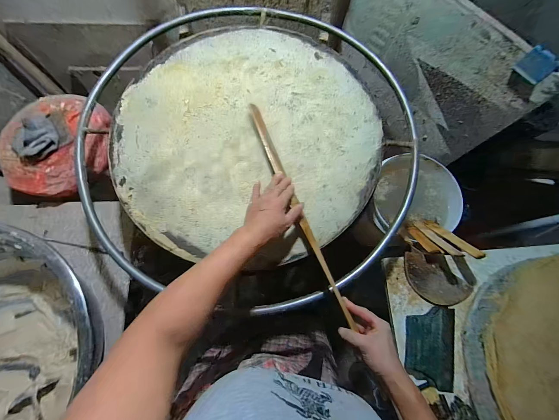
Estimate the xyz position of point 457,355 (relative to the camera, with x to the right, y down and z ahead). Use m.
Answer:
(0.462, 0.377, 0.640)

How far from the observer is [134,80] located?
624 mm

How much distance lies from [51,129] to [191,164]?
48.4cm

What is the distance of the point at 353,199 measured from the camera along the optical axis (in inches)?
21.50

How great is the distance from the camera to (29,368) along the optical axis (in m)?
0.626

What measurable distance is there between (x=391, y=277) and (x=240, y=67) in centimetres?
68.8

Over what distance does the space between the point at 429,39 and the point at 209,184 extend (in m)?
0.737

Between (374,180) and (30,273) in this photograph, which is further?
(30,273)

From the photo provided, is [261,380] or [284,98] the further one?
[284,98]

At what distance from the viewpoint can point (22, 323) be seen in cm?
65.7

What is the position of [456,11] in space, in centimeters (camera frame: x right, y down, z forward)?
(44.7, -50.0, 62.0)

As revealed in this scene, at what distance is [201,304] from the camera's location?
1.101ft

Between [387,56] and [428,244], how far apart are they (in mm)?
621

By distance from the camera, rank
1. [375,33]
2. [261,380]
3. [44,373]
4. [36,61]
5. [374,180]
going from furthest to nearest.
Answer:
[36,61]
[375,33]
[44,373]
[374,180]
[261,380]

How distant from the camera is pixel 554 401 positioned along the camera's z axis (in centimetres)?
59.1

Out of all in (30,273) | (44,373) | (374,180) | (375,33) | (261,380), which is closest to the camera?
(261,380)

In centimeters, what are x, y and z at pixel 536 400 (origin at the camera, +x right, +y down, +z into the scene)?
(63.3, 46.8, 60.6)

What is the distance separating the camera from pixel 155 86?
617 millimetres

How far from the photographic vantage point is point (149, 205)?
0.540 metres

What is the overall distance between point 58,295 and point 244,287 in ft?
1.736

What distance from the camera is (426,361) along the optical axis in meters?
0.622

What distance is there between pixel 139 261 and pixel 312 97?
0.658 metres

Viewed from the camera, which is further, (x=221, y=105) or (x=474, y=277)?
(x=474, y=277)
